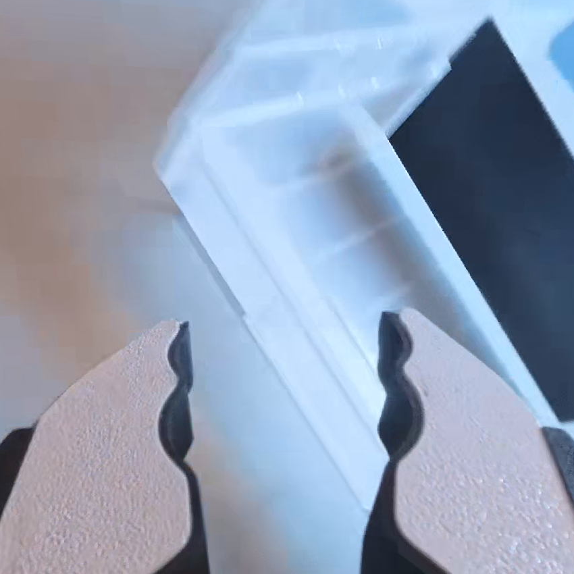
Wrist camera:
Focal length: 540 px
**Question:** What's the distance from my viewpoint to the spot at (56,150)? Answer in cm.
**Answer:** ~21.1 cm

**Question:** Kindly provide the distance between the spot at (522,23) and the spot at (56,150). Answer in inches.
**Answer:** ~9.2 in

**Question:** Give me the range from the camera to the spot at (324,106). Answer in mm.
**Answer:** ~227 mm

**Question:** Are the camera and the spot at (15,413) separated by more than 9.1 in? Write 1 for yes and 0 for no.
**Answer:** 0

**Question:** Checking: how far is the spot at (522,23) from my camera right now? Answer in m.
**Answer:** ~0.293 m

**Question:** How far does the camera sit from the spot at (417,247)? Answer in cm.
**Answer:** ~29.6 cm

